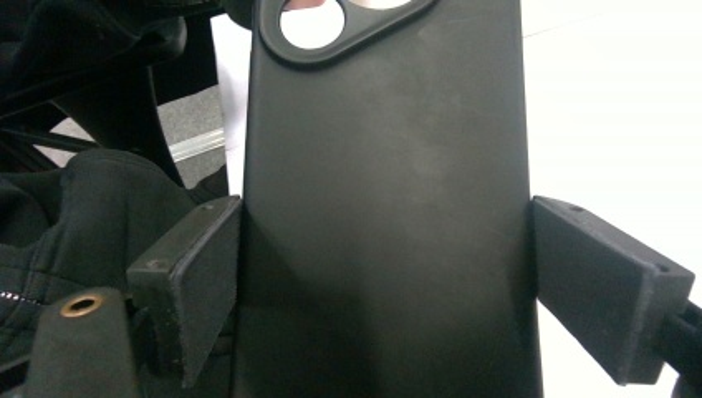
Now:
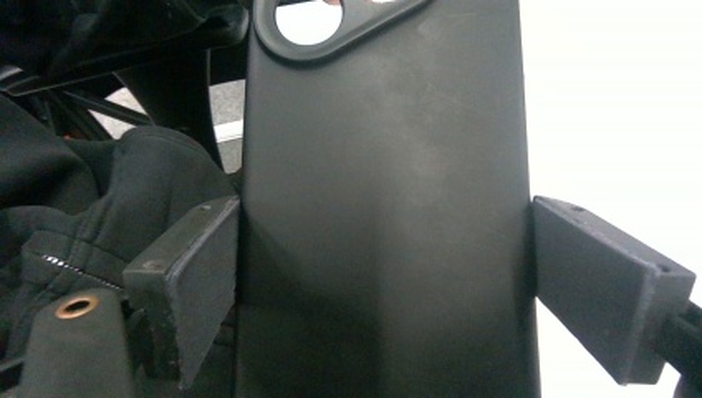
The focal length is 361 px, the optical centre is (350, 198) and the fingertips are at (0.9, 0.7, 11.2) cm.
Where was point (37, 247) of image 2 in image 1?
out of view
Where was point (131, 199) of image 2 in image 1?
[86, 224]
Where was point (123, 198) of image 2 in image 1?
[76, 224]
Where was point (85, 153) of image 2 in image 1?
[29, 186]
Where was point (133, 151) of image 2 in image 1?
[82, 177]
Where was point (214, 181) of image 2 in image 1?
[173, 198]
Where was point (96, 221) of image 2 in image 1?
[50, 250]
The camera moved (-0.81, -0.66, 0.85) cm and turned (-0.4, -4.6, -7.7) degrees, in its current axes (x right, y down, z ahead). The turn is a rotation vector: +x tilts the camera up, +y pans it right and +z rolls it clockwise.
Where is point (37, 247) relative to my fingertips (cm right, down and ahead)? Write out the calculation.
Same point in image 1: out of view, so can't triangulate
Depth by eye ≈ 17.0 cm
Right of the camera ≈ -14.9 cm
Down from the camera ≈ 2.4 cm
From the fingertips = (right, down, depth) - fingertips = (-14.9, 2.4, 17.0) - (0.9, 0.7, 11.2) = (-15.8, 1.7, 5.8) cm
Between the fingers? no
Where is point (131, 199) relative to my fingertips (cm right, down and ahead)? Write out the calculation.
Same point in image 1: (86, 224)
Lens distortion: small
Corrected for the turn = (86, 224) rotated by (0.4, 4.6, 7.7) degrees = (127, 188)
Parallax in y = 188 - 199 = -11 px
Pixels from centre = 188 - 198 = -10 px
Depth = (focal length * move down - pixels from centre * move ahead) / parallax = (361 * (-0.66) - (-10) * 0.85) / (-11) = (-238.26 - (-8.5)) / (-11) = -229.76 / (-11) = 20.9 cm
Right of the camera = (x - centre x) * depth / focal length = (131 - 350) * 20.9 / 361 = -12.7 cm
Down from the camera = (y - centre y) * depth / focal length = (199 - 198) * 20.9 / 361 = 0.1 cm
From the fingertips = (right, down, depth) - fingertips = (-12.7, 0.1, 20.9) - (0.9, 0.7, 11.2) = (-13.6, -0.6, 9.7) cm
Between the fingers? no
